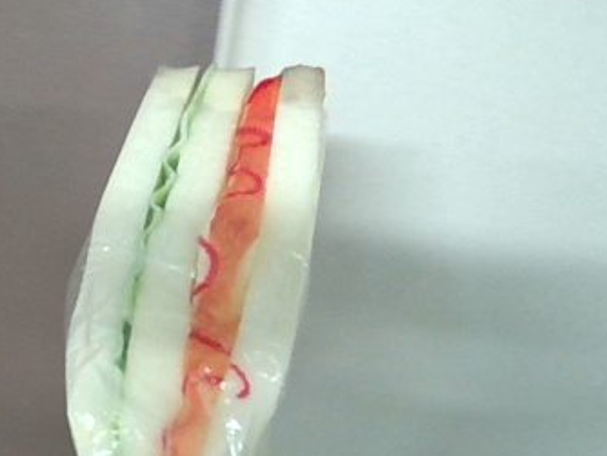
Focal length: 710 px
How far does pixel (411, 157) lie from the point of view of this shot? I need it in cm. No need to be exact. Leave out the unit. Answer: 29
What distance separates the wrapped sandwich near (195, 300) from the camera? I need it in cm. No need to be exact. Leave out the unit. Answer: 15
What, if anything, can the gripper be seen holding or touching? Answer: Cannot be determined; no gripper fingers are visible.
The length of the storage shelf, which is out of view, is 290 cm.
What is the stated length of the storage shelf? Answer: 290 cm
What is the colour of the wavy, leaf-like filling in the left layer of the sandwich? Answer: The wavy filling in the left layer is green.
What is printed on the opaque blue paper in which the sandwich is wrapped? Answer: The wrapping is clear plastic, not blue paper.
